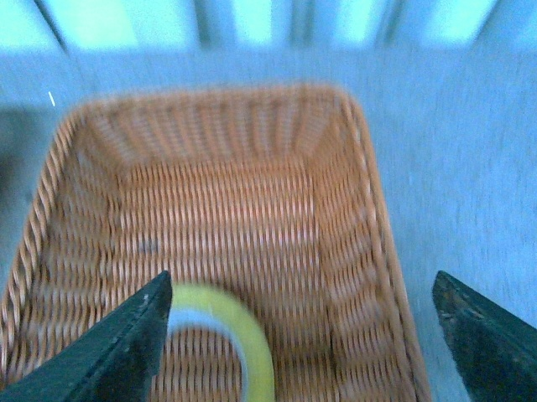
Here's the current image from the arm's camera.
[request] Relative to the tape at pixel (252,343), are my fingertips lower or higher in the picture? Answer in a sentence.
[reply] The fingertips are higher in the picture.
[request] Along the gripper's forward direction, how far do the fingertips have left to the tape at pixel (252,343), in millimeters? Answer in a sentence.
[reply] Projected onto the approach axis, the distance from the fingertips to the tape at pixel (252,343) comes to 47 millimeters.
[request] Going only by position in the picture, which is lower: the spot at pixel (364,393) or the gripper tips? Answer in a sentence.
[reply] The spot at pixel (364,393) is lower in the picture.
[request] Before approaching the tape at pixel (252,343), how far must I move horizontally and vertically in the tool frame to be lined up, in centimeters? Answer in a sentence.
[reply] The sideways and vertical offset from the gripper's axis to the tape at pixel (252,343) is 1.7 centimeters to the left and 9.1 centimeters down.
